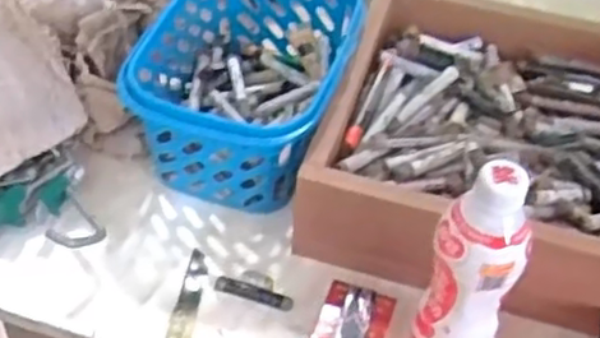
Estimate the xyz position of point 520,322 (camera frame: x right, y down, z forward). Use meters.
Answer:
(0.181, 0.126, 0.724)

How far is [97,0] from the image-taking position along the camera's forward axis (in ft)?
2.708

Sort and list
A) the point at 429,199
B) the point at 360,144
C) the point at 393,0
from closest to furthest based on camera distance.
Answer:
the point at 429,199, the point at 360,144, the point at 393,0

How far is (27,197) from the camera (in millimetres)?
750

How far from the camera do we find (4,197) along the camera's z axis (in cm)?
75.2

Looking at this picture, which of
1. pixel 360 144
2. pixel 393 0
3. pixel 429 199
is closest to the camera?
pixel 429 199

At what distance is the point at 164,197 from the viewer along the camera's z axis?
2.622 ft

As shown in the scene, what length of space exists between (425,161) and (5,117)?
36.1 centimetres

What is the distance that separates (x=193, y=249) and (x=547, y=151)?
314 mm

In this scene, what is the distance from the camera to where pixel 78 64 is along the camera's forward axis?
2.554 ft

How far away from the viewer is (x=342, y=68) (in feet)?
2.479

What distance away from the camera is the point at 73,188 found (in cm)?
76.0

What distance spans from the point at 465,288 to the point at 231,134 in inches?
9.52

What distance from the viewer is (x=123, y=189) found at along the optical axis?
2.619 ft

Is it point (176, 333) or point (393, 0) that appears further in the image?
point (393, 0)

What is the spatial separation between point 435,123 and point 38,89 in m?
0.356

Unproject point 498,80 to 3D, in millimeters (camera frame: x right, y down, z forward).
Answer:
(192, -85, 850)

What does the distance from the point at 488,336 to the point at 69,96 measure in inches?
15.84

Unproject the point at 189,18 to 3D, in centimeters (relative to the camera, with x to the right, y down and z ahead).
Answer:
(-10.5, -14.4, 83.4)

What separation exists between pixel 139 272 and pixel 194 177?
9.6cm

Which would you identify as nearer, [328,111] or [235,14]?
[328,111]

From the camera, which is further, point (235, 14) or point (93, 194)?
point (235, 14)

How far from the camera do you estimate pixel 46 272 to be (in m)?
0.734
